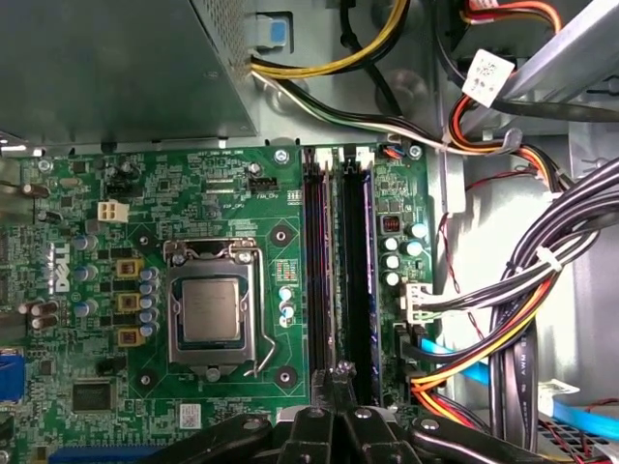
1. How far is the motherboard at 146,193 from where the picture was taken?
21.1 centimeters
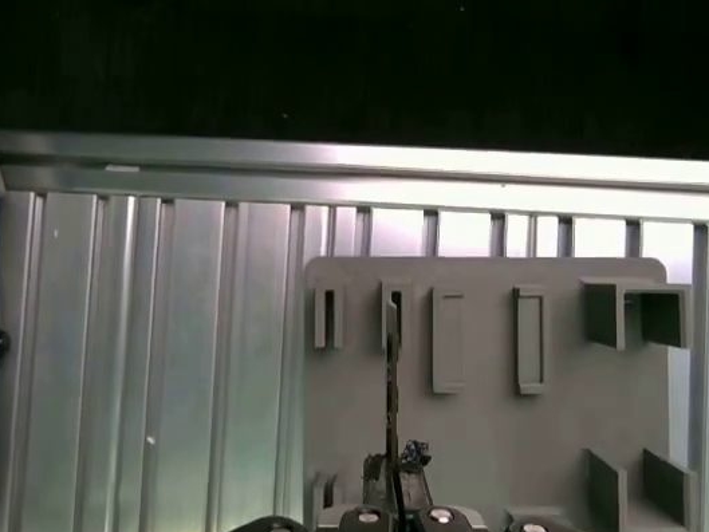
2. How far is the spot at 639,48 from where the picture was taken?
106.9 centimeters
